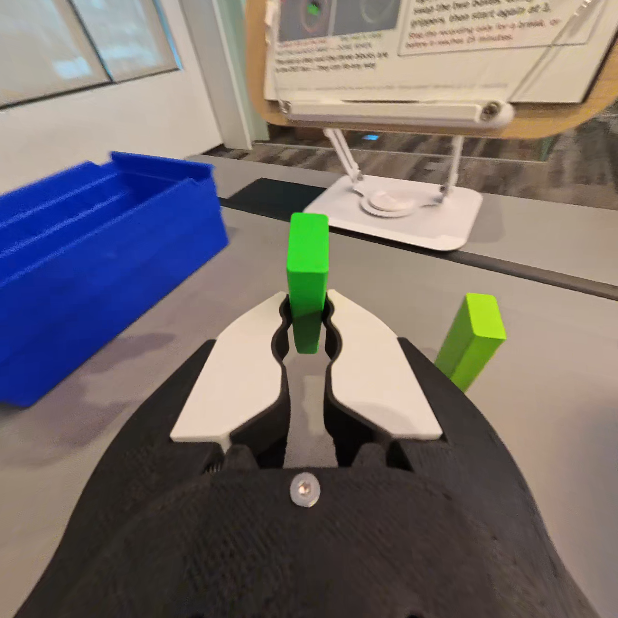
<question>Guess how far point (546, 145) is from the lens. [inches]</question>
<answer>85.2</answer>
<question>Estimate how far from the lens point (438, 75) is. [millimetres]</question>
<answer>212</answer>
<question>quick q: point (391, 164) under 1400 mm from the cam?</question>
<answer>nope</answer>
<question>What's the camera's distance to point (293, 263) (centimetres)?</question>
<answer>9.1</answer>
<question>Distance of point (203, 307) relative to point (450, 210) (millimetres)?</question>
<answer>347</answer>
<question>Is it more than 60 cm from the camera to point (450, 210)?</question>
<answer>nope</answer>
